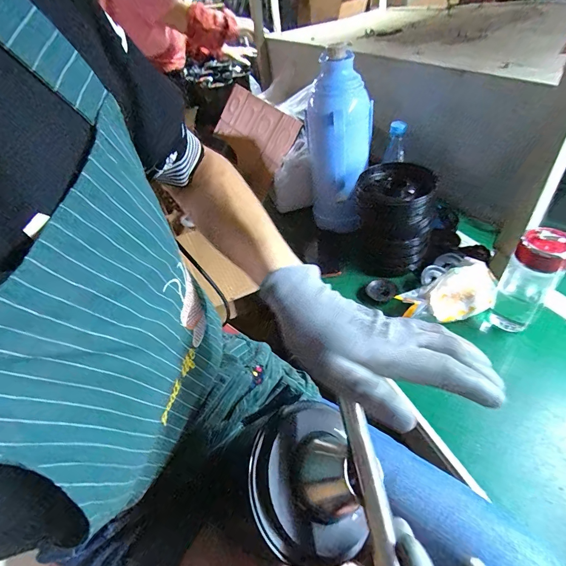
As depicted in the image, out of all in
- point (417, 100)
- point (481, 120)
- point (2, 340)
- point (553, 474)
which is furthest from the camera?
point (417, 100)

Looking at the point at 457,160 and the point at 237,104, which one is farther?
the point at 237,104

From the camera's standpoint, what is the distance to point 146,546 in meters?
0.34

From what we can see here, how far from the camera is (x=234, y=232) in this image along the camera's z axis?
0.32m

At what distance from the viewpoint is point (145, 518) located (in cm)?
35.3

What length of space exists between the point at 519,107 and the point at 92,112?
2.339ft

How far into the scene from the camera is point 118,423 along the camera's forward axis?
0.24m

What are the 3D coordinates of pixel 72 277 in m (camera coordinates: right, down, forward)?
(-0.118, -0.003, 0.191)

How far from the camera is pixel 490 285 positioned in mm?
623

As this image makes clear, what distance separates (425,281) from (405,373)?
0.44 meters

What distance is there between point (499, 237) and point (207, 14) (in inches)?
54.18

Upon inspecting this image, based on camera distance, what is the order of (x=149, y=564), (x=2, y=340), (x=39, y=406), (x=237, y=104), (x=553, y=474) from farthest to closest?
(x=237, y=104)
(x=553, y=474)
(x=149, y=564)
(x=39, y=406)
(x=2, y=340)

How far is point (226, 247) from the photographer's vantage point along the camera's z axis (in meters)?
0.34

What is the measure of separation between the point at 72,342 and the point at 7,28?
0.16m

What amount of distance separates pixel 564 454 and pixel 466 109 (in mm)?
631

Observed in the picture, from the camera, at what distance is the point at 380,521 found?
0.767ft

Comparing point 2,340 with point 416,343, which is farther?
point 416,343

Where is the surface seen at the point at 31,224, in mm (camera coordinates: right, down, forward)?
(-129, -30, 175)

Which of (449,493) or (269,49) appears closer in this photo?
(449,493)

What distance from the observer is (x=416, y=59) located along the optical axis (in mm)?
709

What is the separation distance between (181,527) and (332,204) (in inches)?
26.55

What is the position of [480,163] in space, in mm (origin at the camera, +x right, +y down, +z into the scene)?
(458, -277, 786)

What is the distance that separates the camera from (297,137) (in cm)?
77.1
